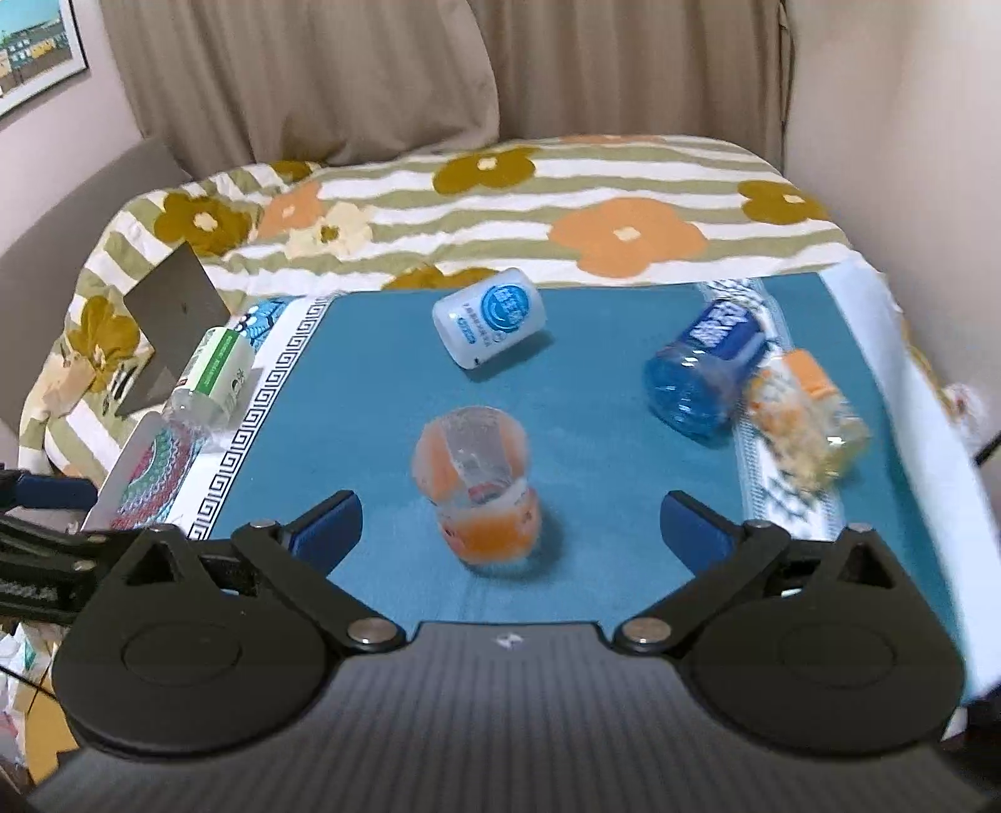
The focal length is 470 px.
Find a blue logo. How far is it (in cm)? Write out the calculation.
Location: (505, 306)
Edges: (505, 284), (505, 333)
Span in pixels = 333 − 284 = 49 px
True span ≈ 3.7 cm
Distance = focal length × true span / span in pixels = 470 × 3.7 / 49 = 35.5 cm
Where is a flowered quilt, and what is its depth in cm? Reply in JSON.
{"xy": [582, 210], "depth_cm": 90.7}
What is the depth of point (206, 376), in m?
0.355
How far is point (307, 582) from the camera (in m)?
0.067
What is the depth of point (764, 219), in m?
0.799
